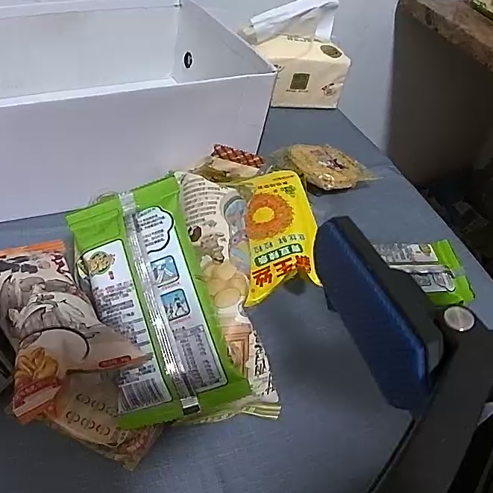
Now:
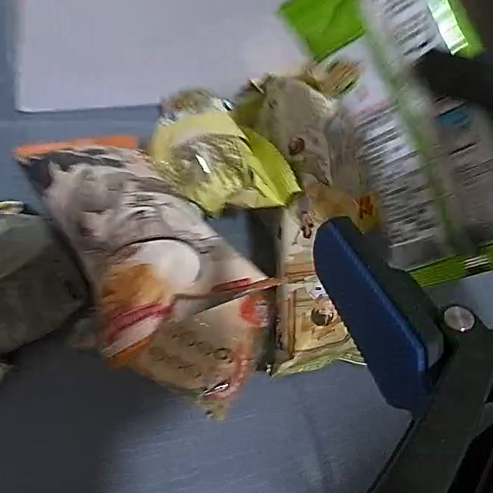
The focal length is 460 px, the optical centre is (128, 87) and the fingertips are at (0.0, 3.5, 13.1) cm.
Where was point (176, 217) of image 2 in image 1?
[68, 311]
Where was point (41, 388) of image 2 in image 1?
out of view
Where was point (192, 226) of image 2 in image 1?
[81, 317]
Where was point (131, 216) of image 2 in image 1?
[35, 312]
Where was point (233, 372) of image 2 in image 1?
[137, 430]
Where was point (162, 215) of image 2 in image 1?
[58, 310]
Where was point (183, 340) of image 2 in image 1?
[93, 406]
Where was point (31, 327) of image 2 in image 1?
out of view
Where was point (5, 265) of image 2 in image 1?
out of view
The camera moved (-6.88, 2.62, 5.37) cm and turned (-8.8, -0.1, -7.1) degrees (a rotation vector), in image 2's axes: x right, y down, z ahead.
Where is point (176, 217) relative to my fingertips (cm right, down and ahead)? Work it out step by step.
Same point in image 1: (68, 311)
Lens distortion: too large to triangulate
Estimated depth ≈ 20.0 cm
Right of the camera = (x − centre x) × depth / focal length = (176 − 128) × 20.0 / 460 = 2.1 cm
Down from the camera = (y − centre y) × depth / focal length = (217 − 87) × 20.0 / 460 = 5.7 cm
Offset = (right, down, depth) − fingertips = (2.1, 5.7, 20.0) − (0.0, 3.5, 13.1) = (2.1, 2.2, 6.9) cm
Would the fingertips close on that exact spot? no
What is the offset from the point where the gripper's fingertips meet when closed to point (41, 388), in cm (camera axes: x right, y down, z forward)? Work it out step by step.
Same point in image 1: out of view, so can't triangulate
Estimated depth ≈ 18.7 cm
Right of the camera ≈ -4.3 cm
Down from the camera ≈ 14.7 cm
Offset = (right, down, depth) − fingertips = (-4.3, 14.7, 18.7) − (0.0, 3.5, 13.1) = (-4.3, 11.2, 5.6) cm
Would the fingertips close on that exact spot? no
